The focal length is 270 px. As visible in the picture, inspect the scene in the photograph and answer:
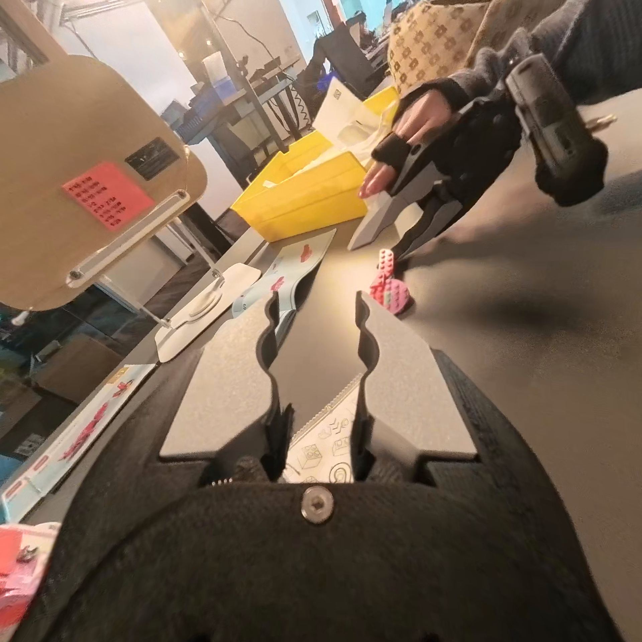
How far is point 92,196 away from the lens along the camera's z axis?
387mm

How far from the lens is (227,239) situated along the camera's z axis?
3218 mm

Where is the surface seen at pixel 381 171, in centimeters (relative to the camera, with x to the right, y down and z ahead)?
(5.4, -13.4, 24.1)

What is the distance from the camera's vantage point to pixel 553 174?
0.173 meters

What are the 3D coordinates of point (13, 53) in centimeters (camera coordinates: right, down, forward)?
(-310.3, -270.1, 272.1)

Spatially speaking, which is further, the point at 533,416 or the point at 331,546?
the point at 533,416

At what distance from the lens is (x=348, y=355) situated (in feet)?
0.816

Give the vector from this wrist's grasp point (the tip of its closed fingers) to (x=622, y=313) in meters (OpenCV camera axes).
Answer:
(0.181, 0.011, 0.010)

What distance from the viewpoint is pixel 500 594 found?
40 mm

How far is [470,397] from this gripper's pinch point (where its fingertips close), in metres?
0.094

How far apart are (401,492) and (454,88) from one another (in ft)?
1.017

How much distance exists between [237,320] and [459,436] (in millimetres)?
85

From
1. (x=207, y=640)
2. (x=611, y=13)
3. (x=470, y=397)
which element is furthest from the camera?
(x=611, y=13)

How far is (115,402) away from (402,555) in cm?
50.7

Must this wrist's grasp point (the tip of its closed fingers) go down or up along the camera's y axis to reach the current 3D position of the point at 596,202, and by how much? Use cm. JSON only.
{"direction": "up", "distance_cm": 8.4}

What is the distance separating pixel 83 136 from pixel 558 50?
21.97 inches

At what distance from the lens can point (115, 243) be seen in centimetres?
38.3

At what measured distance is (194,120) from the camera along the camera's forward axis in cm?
206.8

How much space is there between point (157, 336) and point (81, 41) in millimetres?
5522

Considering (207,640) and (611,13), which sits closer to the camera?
(207,640)

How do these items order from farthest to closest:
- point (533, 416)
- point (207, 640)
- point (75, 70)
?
point (75, 70)
point (533, 416)
point (207, 640)

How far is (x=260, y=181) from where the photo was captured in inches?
22.50

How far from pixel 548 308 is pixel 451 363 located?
0.152 meters

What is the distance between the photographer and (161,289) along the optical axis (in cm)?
377.6

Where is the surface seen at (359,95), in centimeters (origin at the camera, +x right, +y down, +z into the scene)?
(25.4, -148.4, 176.9)

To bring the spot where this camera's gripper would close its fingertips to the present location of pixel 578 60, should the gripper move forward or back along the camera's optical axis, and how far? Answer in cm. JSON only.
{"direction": "forward", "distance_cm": 6.0}

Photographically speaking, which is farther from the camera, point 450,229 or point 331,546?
point 450,229
